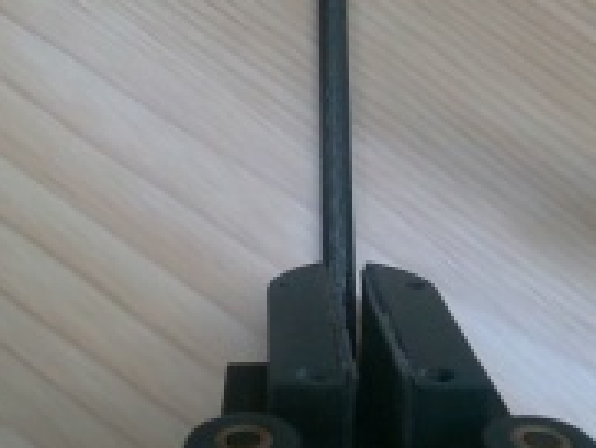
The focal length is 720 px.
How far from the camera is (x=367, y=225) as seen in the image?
0.118m

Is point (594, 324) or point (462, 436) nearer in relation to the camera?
point (462, 436)

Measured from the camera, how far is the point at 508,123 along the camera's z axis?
123mm

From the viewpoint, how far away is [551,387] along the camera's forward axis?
0.360ft

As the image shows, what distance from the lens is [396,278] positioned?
0.311 ft

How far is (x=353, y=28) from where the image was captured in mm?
129

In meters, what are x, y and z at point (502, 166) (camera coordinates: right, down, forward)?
(0.034, -0.009, 0.121)

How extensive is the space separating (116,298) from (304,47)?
5.4cm

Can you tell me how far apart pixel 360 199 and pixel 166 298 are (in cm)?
3.6

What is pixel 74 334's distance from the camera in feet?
0.373

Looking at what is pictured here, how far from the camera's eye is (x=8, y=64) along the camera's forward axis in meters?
0.128

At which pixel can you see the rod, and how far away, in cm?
(337,90), 12.4 cm

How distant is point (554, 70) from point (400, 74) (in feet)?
0.086

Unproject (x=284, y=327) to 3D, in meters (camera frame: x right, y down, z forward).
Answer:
(-0.002, 0.012, 0.083)

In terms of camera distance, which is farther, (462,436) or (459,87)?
(459,87)

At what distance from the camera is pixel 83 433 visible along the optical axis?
0.109 m

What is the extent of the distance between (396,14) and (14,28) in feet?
0.223
